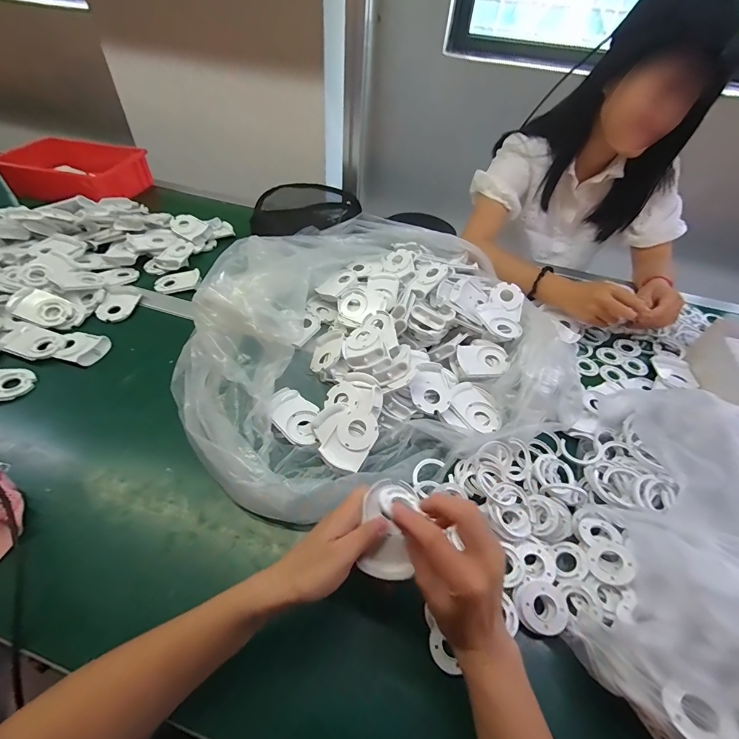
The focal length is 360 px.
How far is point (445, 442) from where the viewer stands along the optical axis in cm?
46.8

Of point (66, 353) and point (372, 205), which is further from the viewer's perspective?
point (372, 205)

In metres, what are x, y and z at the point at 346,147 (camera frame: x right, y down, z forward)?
(-0.052, -0.498, 0.811)

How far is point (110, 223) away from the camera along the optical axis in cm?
75.8

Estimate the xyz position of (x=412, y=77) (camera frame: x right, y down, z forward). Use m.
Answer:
(0.157, -1.058, 1.313)

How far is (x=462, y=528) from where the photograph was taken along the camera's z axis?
0.911 ft

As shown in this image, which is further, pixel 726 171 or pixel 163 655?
pixel 726 171

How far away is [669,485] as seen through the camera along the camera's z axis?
0.427m

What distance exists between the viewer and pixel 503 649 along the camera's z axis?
0.944ft

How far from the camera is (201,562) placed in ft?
1.241

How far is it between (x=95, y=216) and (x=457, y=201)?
134.4 cm

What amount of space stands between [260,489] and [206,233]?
63.0 cm

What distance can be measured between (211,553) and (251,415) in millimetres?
158

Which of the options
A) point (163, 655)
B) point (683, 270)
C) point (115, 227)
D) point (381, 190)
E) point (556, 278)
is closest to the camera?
point (163, 655)

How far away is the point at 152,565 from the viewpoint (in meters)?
0.375

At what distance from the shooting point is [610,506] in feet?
1.367

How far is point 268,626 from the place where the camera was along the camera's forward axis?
387mm

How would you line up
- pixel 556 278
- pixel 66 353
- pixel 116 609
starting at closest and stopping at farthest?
pixel 116 609
pixel 66 353
pixel 556 278

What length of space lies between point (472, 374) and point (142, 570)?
47.9 centimetres

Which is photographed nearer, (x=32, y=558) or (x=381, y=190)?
(x=32, y=558)

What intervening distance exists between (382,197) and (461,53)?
55.4cm

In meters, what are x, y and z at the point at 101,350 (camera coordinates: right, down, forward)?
(-0.419, -0.030, 0.565)

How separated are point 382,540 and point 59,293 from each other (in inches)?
26.26
